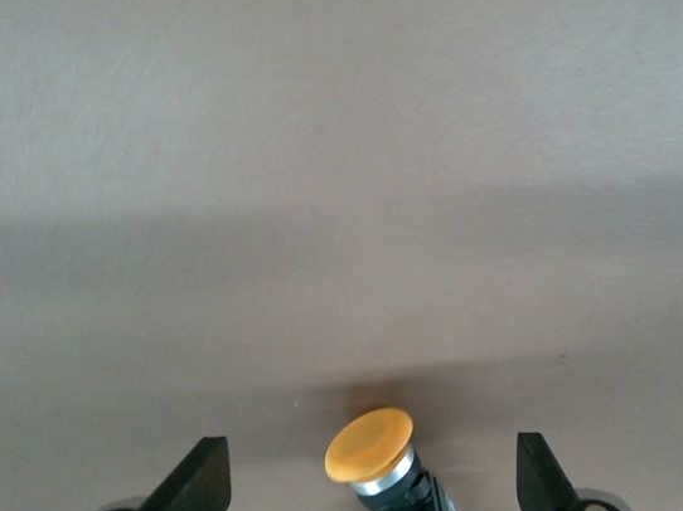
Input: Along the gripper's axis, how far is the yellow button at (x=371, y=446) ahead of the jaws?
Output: 1.1 in more.
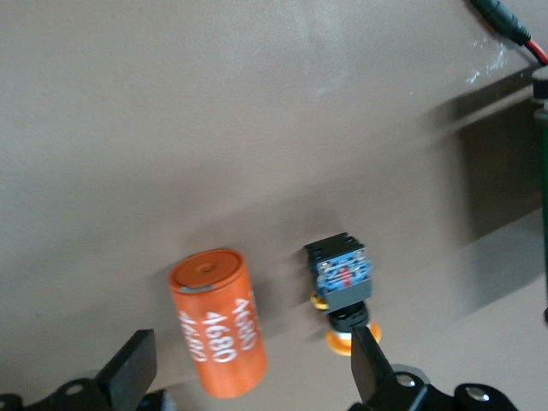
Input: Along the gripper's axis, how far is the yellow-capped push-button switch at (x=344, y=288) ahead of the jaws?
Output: 2.1 in more.
